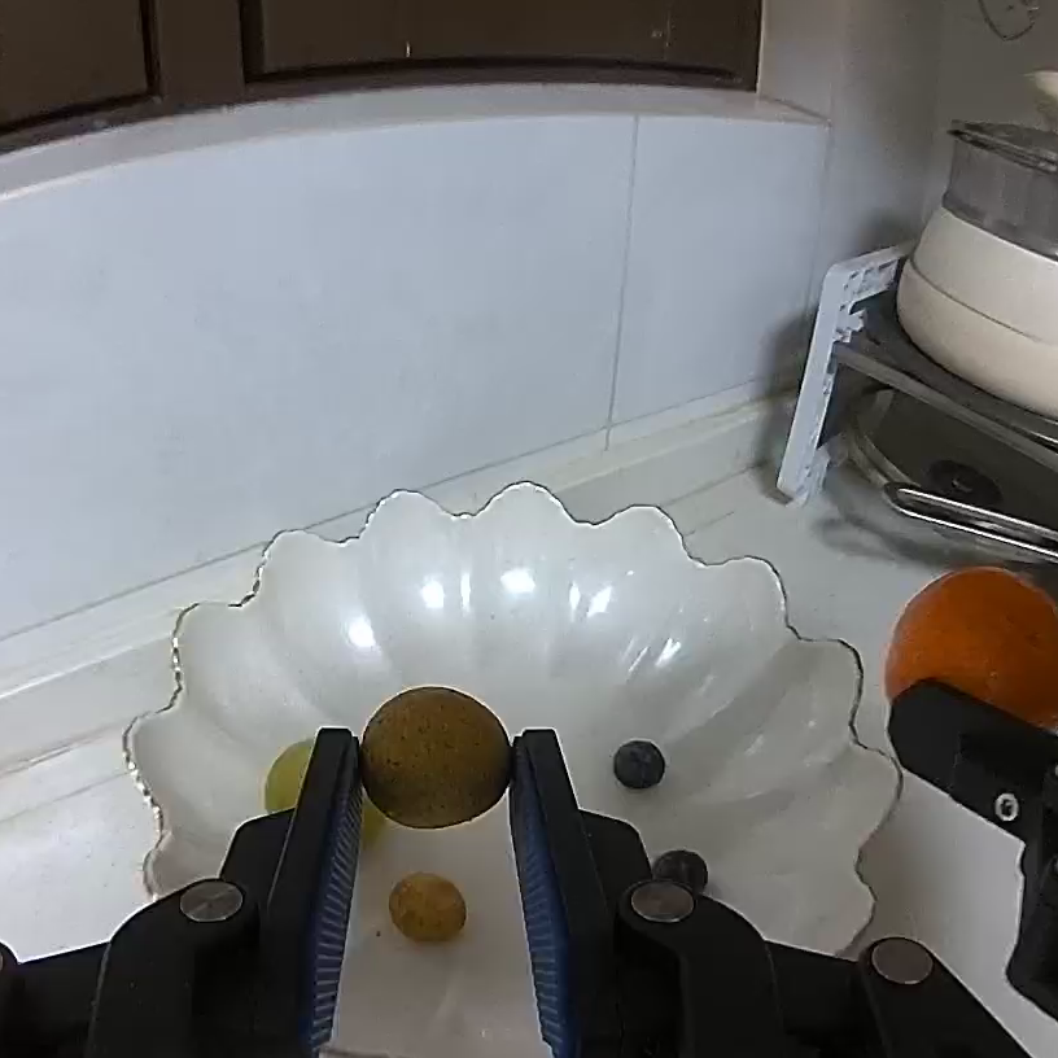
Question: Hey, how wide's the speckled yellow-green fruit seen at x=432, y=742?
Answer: 2.2 cm

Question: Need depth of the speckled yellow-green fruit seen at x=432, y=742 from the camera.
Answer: 11.5 cm

